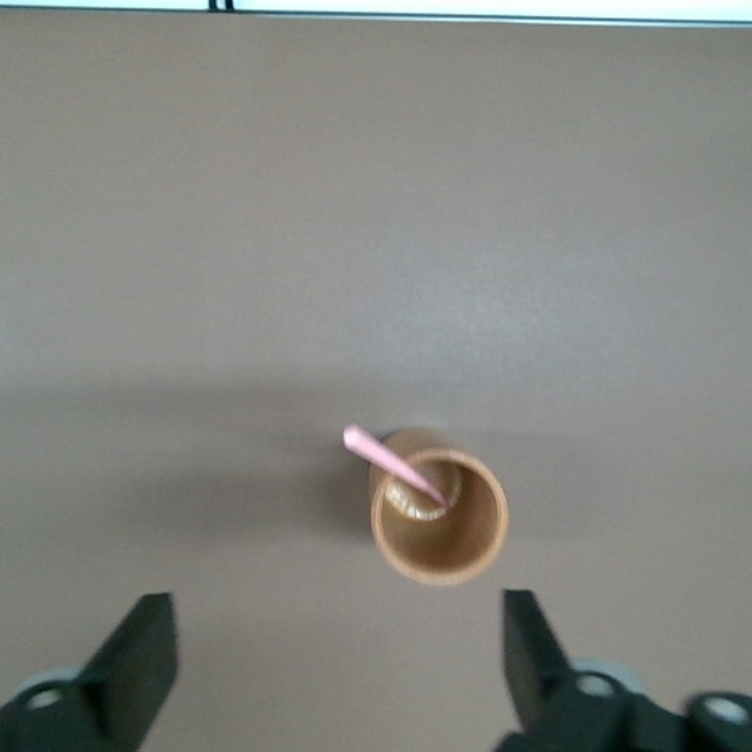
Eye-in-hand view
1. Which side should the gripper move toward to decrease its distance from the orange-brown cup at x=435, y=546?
right
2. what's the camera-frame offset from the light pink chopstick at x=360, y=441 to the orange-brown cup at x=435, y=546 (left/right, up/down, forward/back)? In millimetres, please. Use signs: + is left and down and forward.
(-48, 85, 117)
